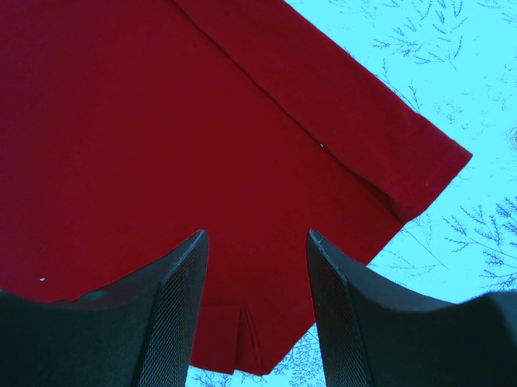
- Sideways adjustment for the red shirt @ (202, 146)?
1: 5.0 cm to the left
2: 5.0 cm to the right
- 1
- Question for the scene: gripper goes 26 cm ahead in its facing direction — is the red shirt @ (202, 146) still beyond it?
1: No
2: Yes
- 1
